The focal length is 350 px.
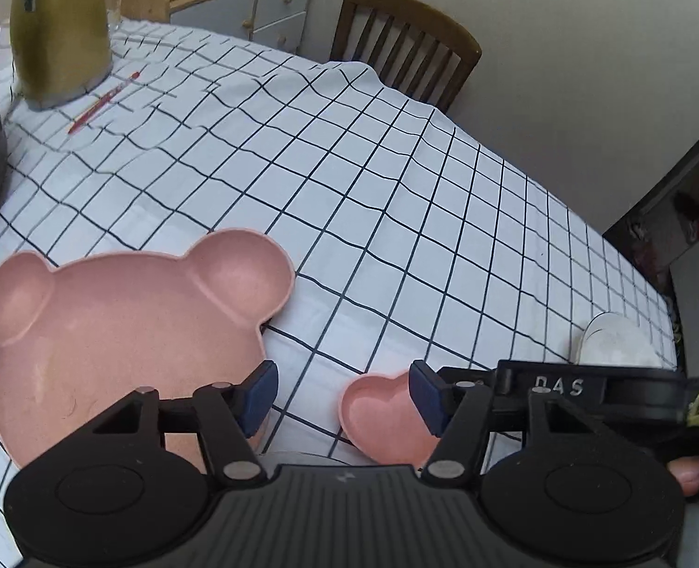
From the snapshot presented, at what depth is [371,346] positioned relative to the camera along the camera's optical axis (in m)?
0.247

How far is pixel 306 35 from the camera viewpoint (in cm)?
93.9

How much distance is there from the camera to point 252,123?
1.078 ft

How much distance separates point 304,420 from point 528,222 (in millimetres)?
331

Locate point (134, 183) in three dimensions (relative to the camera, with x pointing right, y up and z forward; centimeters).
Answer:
(-18.8, 8.8, 25.5)

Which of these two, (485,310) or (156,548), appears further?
(485,310)

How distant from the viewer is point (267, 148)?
0.315 m

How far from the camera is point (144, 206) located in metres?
0.248

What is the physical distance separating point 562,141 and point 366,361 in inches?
41.97

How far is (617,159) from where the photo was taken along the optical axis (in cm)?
83.2

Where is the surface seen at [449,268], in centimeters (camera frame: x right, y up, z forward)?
(8.9, 1.4, 30.2)

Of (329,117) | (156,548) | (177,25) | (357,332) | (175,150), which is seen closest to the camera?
(156,548)

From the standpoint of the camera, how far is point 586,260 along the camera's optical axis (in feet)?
1.236

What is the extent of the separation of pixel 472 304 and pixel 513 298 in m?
0.053

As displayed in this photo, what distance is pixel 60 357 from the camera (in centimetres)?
17.2

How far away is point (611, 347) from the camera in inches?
11.81

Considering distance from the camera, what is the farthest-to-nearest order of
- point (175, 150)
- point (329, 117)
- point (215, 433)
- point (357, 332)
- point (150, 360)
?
point (329, 117) → point (175, 150) → point (357, 332) → point (150, 360) → point (215, 433)

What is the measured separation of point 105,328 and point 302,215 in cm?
18.0

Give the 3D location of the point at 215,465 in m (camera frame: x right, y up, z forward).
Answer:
(-0.027, -0.036, 0.060)

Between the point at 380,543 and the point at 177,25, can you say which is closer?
the point at 380,543

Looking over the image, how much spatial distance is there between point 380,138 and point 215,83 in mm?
209

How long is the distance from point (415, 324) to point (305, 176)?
0.540 feet

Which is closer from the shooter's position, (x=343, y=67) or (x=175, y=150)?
(x=175, y=150)
